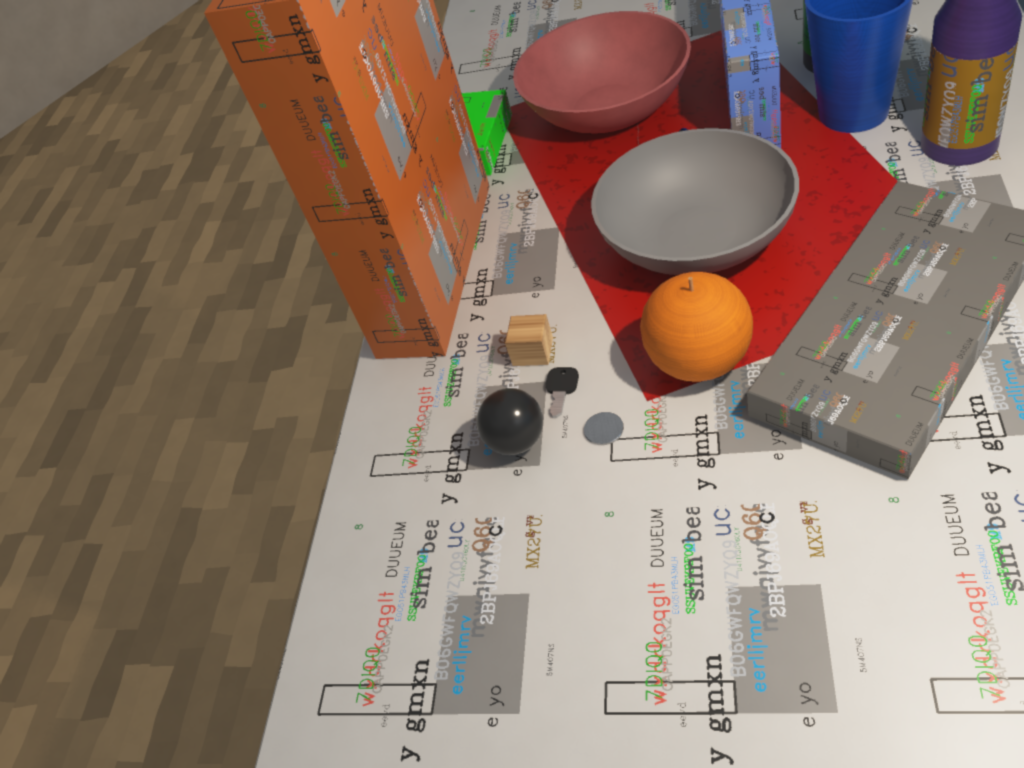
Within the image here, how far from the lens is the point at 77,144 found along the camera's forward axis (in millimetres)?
2918

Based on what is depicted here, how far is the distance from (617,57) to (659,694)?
0.589 metres

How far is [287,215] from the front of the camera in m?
2.418

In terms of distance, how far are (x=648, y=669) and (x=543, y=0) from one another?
0.743 metres

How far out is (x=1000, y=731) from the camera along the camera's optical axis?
1.463ft

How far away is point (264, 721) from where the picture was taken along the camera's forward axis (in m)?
1.520

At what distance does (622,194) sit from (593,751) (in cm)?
41.4

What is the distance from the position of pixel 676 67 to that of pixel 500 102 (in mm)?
154

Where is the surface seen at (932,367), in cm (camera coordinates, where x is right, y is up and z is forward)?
(24.5, 1.0, 55.7)

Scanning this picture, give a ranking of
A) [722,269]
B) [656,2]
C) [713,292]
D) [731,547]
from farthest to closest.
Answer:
[656,2]
[722,269]
[713,292]
[731,547]

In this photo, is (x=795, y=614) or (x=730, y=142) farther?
(x=730, y=142)

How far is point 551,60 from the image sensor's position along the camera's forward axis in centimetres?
86.2

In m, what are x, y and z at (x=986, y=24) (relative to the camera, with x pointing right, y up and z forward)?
(0.307, 0.233, 0.618)

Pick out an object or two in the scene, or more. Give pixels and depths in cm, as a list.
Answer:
- bowl [603,70]: 86.9 cm
- ball [509,421]: 58.7 cm

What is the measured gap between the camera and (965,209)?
24.92 inches

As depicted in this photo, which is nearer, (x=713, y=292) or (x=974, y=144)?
(x=713, y=292)

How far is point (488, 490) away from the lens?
1.980 ft

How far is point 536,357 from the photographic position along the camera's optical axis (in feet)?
2.154
